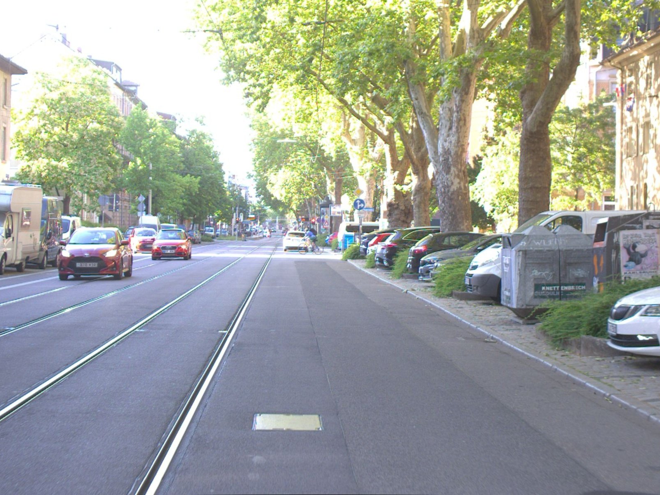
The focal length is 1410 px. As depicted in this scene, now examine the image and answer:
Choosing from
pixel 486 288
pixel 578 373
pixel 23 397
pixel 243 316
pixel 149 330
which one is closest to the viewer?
pixel 23 397

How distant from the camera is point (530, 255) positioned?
23.4 metres

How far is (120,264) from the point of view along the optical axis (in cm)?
3942

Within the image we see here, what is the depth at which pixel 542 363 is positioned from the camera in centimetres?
1723

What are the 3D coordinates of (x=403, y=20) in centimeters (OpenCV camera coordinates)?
(239, -735, 4620)

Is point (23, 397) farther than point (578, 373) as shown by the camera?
No

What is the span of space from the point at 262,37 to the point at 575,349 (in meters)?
38.9

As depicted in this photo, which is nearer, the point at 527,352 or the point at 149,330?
the point at 527,352

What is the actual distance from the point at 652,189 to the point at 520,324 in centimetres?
4746

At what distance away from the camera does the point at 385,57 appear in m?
50.3

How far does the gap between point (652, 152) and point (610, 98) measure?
967 cm

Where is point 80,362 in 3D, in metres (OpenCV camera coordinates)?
(-2.71, 1.25, 15.35)

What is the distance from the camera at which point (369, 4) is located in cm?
5498

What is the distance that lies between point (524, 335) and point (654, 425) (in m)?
9.16

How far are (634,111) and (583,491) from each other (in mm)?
65488

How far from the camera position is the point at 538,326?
23.0 metres

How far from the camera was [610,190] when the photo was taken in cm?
7638

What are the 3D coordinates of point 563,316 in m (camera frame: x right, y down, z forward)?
(3.26, 0.95, 19.77)

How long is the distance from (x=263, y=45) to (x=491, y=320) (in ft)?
117

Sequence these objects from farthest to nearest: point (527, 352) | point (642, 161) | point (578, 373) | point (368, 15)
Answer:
point (642, 161), point (368, 15), point (527, 352), point (578, 373)

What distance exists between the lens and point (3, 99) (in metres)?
72.8

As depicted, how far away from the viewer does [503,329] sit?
72.5 feet
